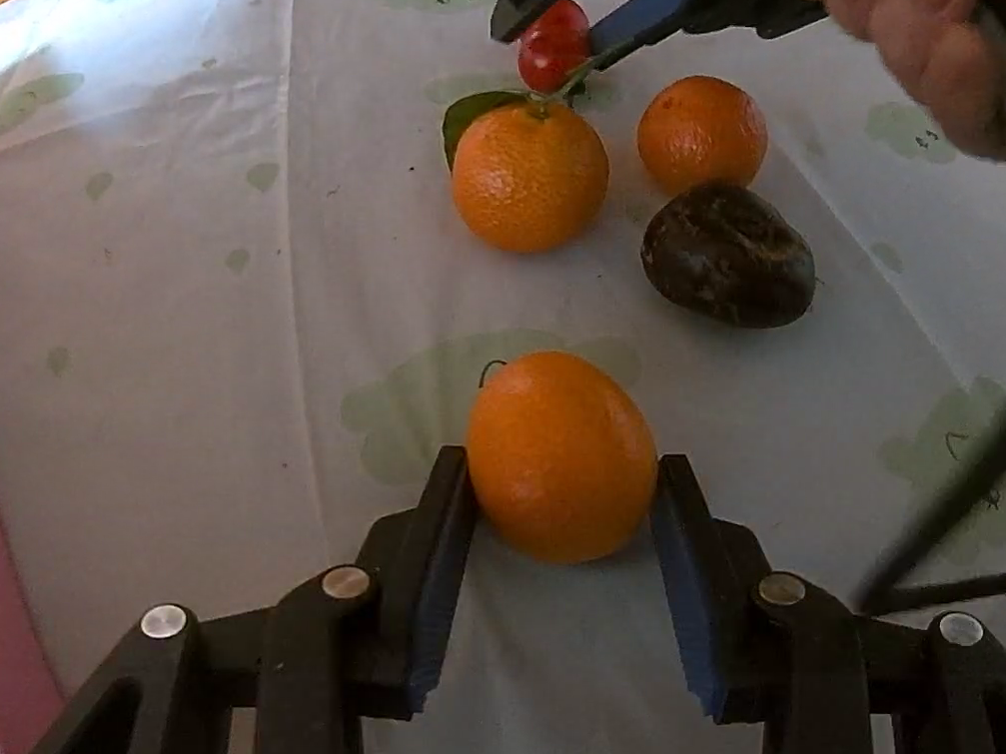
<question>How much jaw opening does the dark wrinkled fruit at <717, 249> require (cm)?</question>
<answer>4.5</answer>
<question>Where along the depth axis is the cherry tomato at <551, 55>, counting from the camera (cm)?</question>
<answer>20.7</answer>
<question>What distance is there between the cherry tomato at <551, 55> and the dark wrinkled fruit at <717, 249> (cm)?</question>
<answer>10.7</answer>
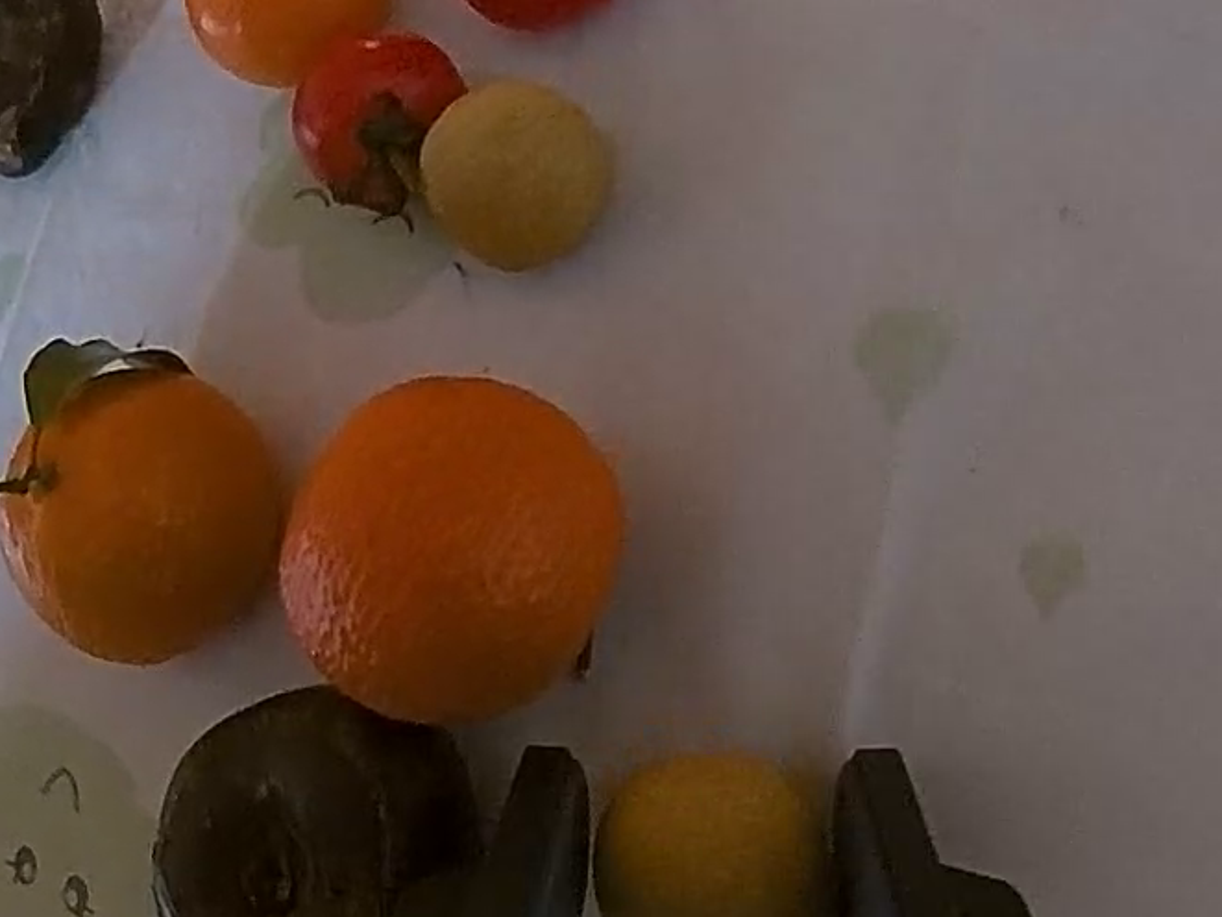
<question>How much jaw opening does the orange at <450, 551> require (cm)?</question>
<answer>3.6</answer>
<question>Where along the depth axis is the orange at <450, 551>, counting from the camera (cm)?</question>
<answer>11.4</answer>
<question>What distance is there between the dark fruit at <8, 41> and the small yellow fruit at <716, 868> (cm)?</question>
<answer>19.7</answer>
